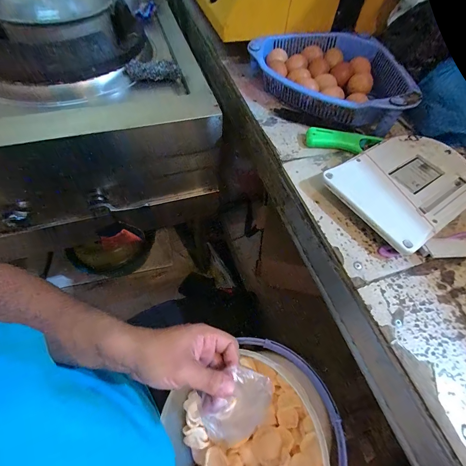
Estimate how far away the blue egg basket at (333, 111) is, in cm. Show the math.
Endpoints: (247, 51), (421, 97)
Physical size ~ 33.7 cm
Apparent size = sqrt((421 - 247)**2 + (97 - 51)**2) = 180 px
Focal length ~ 260 px
Distance from the camera = focal length * physical size / apparent size = 260 * 33.7 / 180 = 48.7 cm
